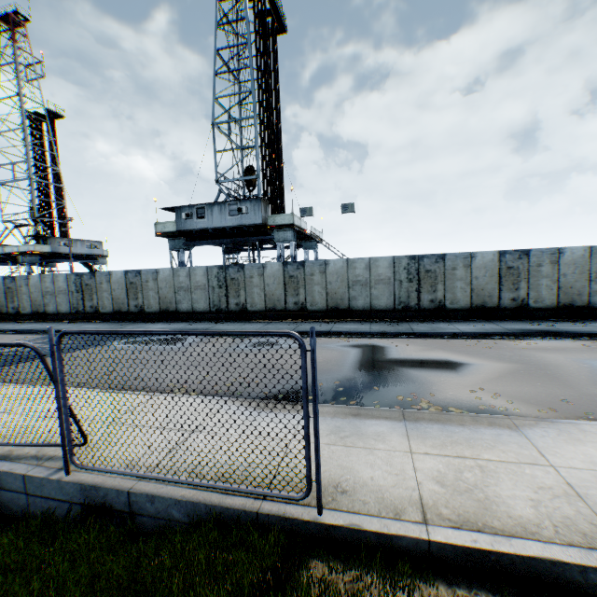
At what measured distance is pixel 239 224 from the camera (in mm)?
21406

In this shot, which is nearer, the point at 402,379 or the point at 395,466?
the point at 395,466

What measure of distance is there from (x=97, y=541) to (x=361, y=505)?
307cm

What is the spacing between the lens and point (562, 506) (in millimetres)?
3457

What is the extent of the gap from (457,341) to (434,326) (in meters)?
2.11

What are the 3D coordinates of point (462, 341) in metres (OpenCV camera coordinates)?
(6.45, 1.71, 11.76)

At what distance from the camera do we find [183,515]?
386 cm

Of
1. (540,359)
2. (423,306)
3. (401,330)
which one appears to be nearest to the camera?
(540,359)

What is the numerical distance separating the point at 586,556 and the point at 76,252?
1842 inches

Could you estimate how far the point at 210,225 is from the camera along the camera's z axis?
22.0 metres

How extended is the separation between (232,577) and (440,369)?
7.57 m

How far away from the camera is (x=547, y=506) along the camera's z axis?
11.4 feet

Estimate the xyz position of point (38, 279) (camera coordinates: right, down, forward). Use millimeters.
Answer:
(-18929, -1393, 21750)

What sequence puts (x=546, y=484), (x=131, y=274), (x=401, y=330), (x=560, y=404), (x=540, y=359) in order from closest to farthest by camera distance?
(x=546, y=484) → (x=560, y=404) → (x=540, y=359) → (x=401, y=330) → (x=131, y=274)

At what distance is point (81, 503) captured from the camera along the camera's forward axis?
4.12 metres

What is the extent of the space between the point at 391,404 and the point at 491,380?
3175 millimetres

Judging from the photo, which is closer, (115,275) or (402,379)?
(402,379)

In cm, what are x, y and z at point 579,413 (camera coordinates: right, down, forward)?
(557, 228, 591)

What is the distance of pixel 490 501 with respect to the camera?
11.8ft

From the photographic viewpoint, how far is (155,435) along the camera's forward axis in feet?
17.8

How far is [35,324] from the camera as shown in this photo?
20.7 m

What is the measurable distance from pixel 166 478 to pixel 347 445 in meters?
2.70

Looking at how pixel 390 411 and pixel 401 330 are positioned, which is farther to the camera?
pixel 401 330
